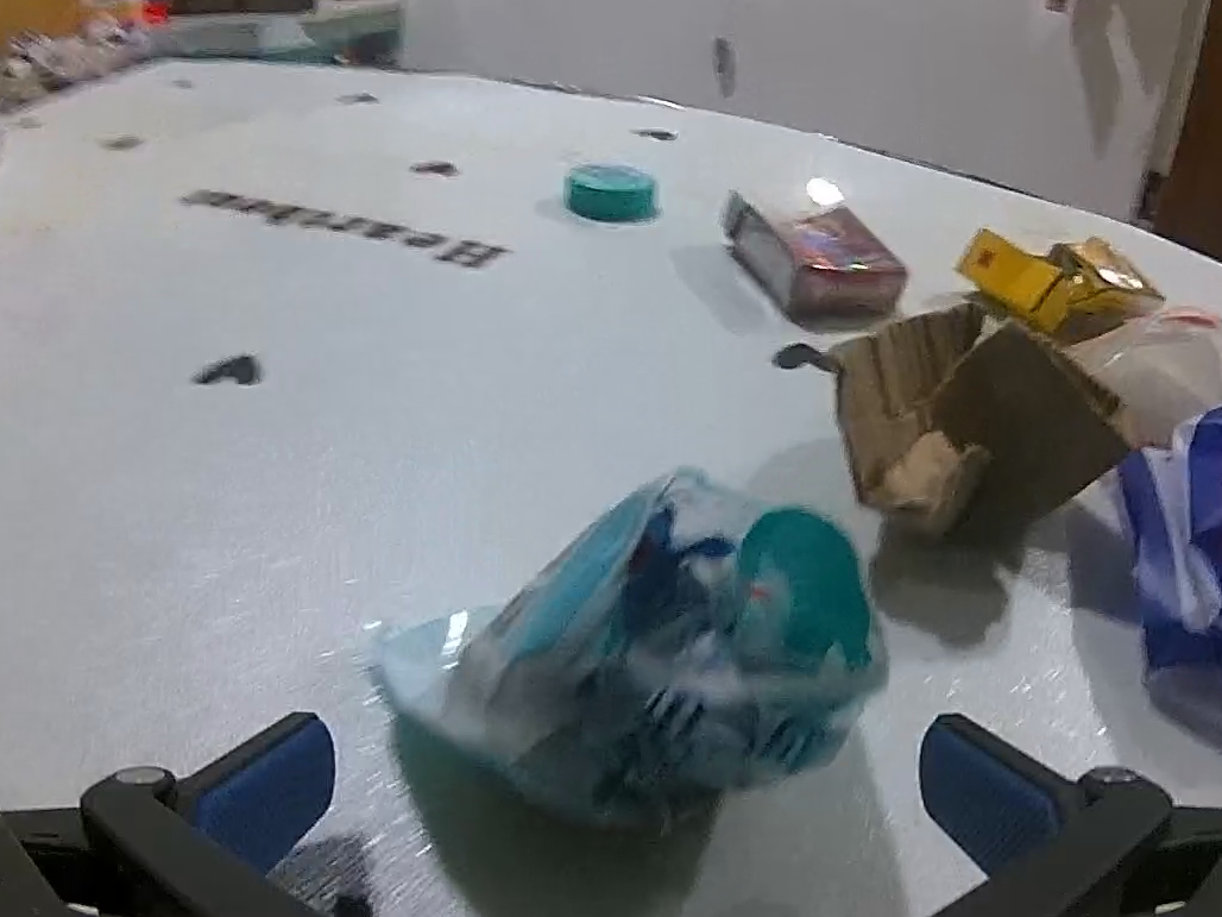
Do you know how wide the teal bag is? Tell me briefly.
The width across the teal bag works out to 2.9 inches.
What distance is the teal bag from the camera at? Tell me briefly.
The depth of the teal bag is 5.7 inches.
